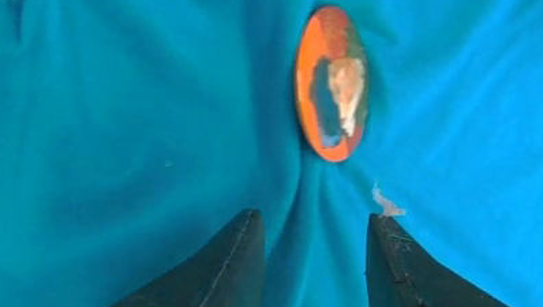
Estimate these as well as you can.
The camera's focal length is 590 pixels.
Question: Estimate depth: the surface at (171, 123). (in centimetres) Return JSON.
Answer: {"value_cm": 17}

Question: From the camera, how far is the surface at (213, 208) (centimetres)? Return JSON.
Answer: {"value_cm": 18}

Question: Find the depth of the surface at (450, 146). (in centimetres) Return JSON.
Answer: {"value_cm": 20}

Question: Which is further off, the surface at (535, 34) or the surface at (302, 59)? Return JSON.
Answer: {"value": "surface at (535, 34)"}

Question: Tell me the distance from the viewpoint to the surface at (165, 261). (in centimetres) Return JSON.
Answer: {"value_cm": 17}

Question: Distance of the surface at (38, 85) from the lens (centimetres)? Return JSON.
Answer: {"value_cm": 15}

